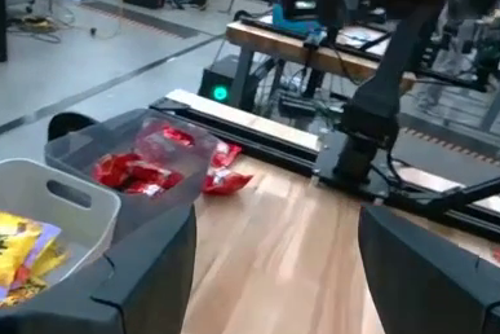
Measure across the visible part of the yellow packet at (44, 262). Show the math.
True size ≈ 4.0 cm
Endpoints: (33, 275), (61, 246)
Size in pixels = √((61 - 33)² + (275 - 246)²) = 40 px
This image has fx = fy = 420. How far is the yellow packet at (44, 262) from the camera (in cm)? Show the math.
Depth = focal length · true size / size in pixels = 420 · 4.0 / 40 = 42.0 cm
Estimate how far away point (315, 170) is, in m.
0.704
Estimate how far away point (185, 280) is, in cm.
9.1
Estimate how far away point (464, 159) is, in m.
3.233
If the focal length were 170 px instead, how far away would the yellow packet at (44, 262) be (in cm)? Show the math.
Depth = focal length · true size / size in pixels = 170 · 4.0 / 40 = 17.0 cm
